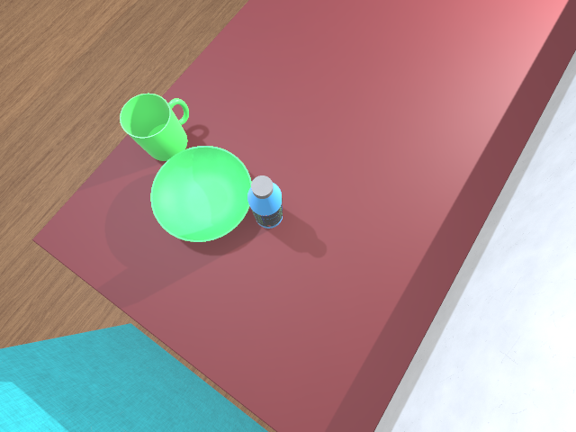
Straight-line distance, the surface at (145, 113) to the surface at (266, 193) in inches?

13

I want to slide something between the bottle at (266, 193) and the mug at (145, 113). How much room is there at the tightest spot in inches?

7

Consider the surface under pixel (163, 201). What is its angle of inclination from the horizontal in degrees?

49

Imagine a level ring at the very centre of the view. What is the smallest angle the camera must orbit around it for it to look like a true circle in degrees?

14

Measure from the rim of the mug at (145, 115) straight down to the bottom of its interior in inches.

4

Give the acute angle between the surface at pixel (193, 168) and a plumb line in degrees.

53

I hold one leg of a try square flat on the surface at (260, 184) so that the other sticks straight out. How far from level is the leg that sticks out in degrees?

90

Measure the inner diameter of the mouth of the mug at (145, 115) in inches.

3

